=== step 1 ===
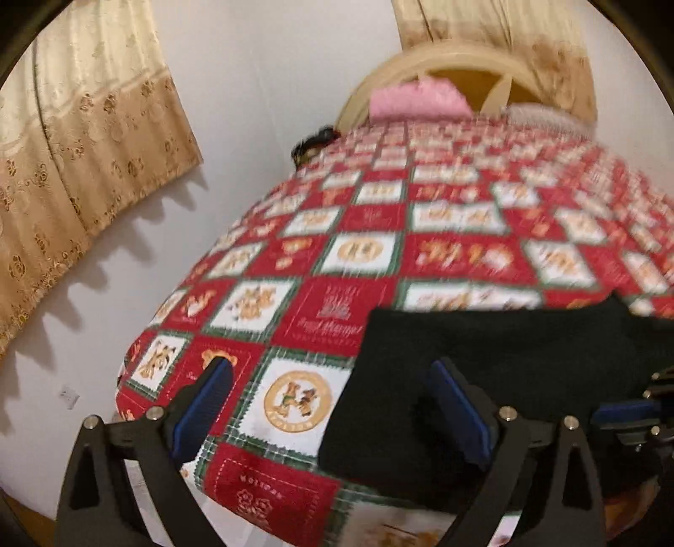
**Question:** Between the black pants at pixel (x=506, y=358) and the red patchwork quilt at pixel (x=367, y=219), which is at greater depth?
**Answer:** red patchwork quilt

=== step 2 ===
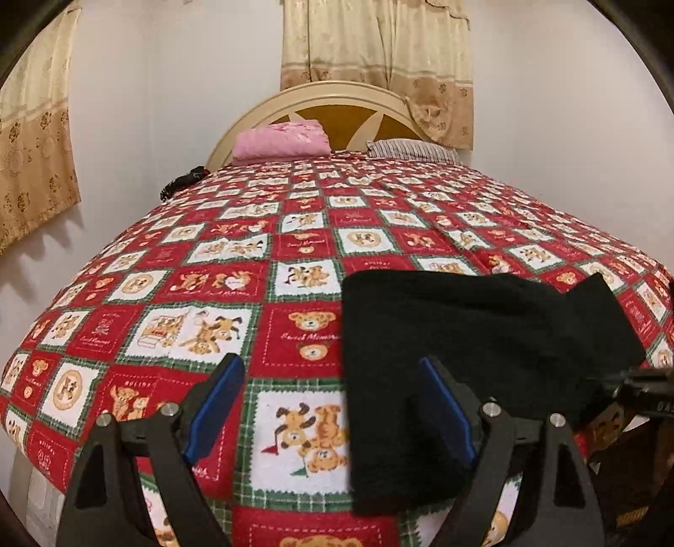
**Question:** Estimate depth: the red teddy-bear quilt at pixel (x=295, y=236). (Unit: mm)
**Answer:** 399

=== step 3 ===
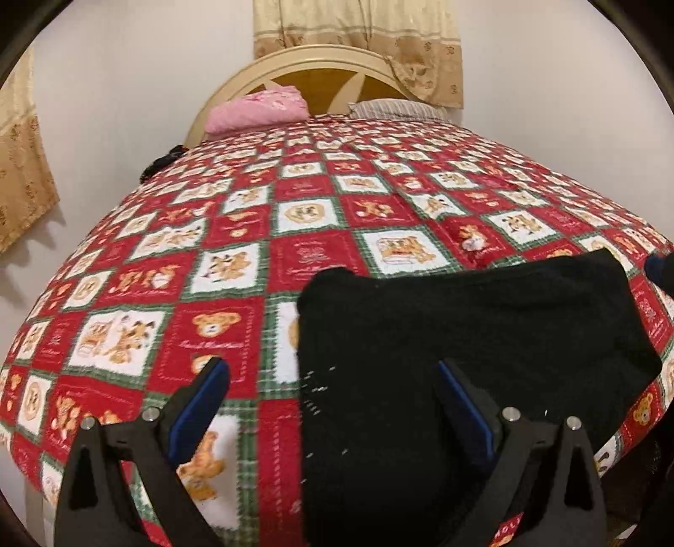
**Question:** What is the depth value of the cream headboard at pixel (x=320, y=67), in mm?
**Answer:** 1238

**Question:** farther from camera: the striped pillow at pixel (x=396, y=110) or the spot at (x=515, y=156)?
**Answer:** striped pillow at pixel (x=396, y=110)

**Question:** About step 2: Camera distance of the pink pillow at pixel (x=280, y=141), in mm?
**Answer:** 1275

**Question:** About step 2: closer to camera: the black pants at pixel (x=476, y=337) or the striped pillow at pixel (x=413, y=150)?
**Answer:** black pants

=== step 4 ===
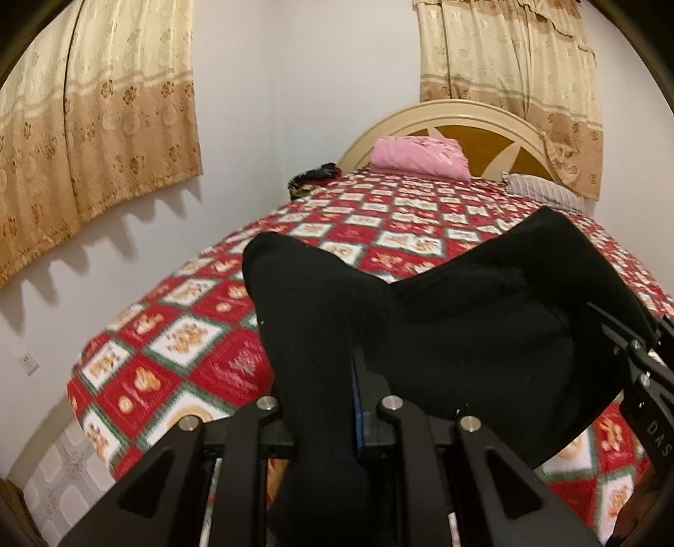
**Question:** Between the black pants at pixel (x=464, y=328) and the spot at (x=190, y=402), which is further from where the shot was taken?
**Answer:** spot at (x=190, y=402)

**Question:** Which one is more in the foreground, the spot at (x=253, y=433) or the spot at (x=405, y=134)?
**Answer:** spot at (x=253, y=433)

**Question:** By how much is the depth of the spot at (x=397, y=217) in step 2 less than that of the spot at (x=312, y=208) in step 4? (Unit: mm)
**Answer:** 284

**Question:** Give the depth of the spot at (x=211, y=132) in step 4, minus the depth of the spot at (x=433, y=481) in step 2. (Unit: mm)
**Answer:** 1084

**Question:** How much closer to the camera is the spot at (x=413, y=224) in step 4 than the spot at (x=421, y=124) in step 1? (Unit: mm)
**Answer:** 424

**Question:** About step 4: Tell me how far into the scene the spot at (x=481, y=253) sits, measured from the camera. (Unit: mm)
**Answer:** 173

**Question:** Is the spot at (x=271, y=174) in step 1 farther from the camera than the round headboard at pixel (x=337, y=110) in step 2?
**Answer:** yes

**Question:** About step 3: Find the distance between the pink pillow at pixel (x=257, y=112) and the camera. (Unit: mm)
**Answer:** 1109

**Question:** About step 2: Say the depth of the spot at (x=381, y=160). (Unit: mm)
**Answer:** 1269

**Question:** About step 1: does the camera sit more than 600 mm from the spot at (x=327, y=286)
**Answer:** no

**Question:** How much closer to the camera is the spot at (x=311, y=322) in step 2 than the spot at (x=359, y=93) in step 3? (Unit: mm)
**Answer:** 1135

